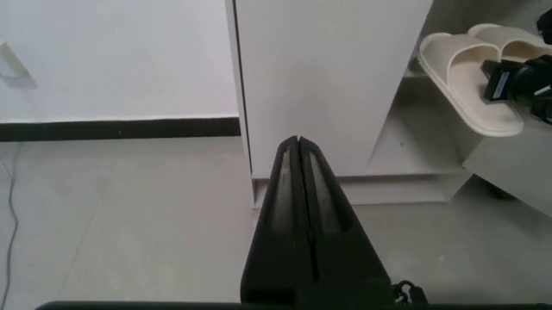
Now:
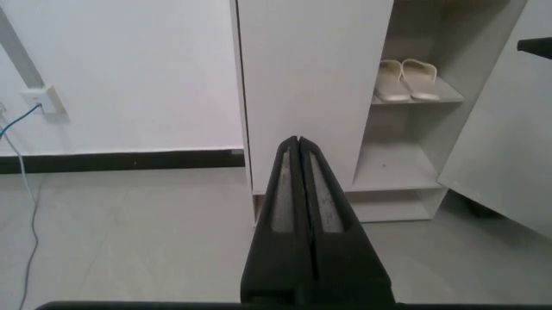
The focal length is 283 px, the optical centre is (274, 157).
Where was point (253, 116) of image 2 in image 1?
[252, 96]
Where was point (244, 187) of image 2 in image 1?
[244, 165]
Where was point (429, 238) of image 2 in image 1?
[444, 222]
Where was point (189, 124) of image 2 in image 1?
[178, 89]
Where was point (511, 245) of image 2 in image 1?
[532, 232]
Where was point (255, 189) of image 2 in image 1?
[255, 174]
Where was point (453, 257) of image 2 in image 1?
[468, 244]
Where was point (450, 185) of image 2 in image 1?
[475, 171]
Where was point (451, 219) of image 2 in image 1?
[469, 201]
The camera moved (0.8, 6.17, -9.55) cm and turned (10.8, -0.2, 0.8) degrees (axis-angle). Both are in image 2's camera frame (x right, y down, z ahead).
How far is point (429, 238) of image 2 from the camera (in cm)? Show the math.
Match in image 1: (444, 222)
Lens distortion: small
With the camera's turn undone = (444, 222) rotated by (-10.8, 0.2, -0.8) degrees = (458, 279)
Parallax in y = 279 - 238 = 41 px
Pixels from centre = 279 - 157 = 122 px
Depth = (focal length * move down - pixels from centre * move ahead) / parallax = (283 * 6.17 - 122 * (-9.55)) / 41 = (1746.11 - (-1165.1)) / 41 = 2911.21 / 41 = 71.0 cm
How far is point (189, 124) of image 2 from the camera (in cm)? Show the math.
Match in image 1: (178, 89)
Lens distortion: small
With the camera's turn undone = (178, 89) rotated by (-10.8, 0.2, -0.8) degrees = (181, 145)
Parallax in y = 145 - 124 = 21 px
Pixels from centre = 145 - 157 = -12 px
Depth = (focal length * move down - pixels from centre * move ahead) / parallax = (283 * 6.17 - (-12) * (-9.55)) / 21 = (1746.11 - 114.6) / 21 = 1631.51 / 21 = 77.7 cm
